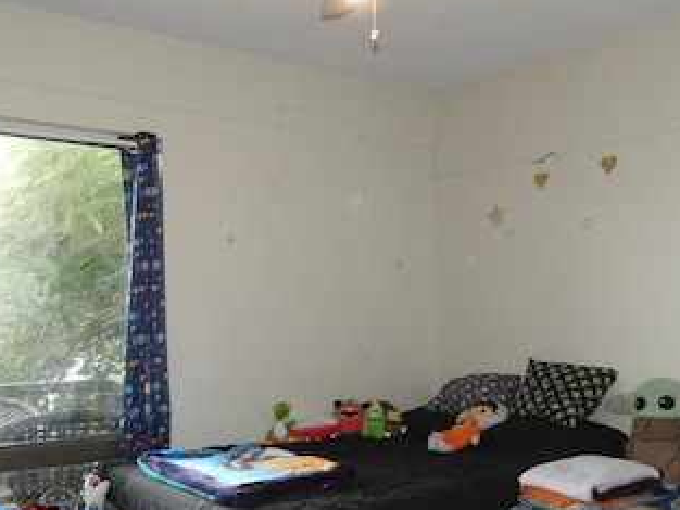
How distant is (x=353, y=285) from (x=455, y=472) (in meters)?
1.59

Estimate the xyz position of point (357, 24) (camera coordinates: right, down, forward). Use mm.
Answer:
(83, -995, 3842)

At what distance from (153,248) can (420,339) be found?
1.74 meters

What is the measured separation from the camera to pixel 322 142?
4.52 meters

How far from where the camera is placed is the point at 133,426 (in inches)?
147

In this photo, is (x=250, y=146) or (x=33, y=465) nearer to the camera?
(x=33, y=465)

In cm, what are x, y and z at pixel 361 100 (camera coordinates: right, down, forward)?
(12, -82, 470)

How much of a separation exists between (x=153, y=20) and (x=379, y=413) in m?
2.04

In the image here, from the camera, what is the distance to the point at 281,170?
172 inches

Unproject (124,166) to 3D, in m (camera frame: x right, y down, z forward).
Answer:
(-0.96, -0.38, 3.91)

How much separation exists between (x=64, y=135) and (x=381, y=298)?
1.84m

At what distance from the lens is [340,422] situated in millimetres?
4127

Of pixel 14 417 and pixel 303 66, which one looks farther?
pixel 303 66

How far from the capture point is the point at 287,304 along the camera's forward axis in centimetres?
431

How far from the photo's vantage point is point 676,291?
368 centimetres

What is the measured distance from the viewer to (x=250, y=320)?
4.18 m

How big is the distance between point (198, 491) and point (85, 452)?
95cm

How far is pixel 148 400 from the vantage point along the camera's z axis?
3745 millimetres

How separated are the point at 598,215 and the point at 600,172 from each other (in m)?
0.21

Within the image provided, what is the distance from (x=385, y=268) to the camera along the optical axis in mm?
4736
